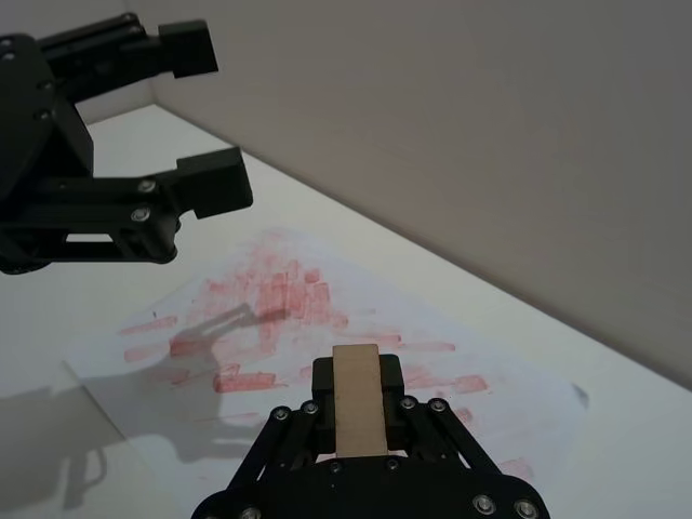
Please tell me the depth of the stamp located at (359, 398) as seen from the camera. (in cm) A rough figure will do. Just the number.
15

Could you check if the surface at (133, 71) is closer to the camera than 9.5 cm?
No

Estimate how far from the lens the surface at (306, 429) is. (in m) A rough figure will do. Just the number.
0.14

